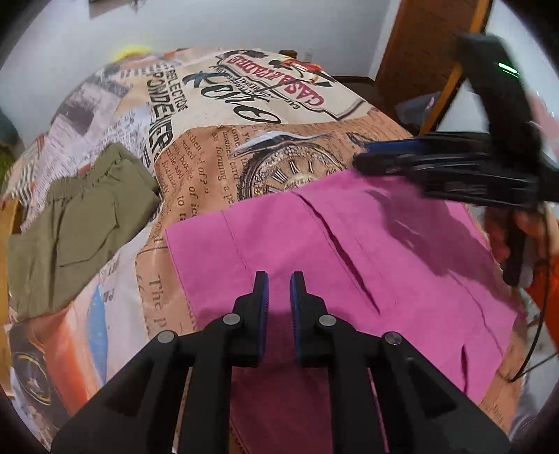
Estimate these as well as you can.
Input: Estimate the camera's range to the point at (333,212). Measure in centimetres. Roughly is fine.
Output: 16 centimetres.
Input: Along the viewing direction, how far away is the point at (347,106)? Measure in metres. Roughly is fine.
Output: 0.32 metres.
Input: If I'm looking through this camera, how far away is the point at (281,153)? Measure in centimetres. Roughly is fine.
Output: 21 centimetres.
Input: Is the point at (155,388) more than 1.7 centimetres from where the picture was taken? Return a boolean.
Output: True
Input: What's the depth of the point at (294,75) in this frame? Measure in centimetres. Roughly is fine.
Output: 35 centimetres.
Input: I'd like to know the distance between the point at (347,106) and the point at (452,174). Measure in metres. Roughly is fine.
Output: 0.30 metres.
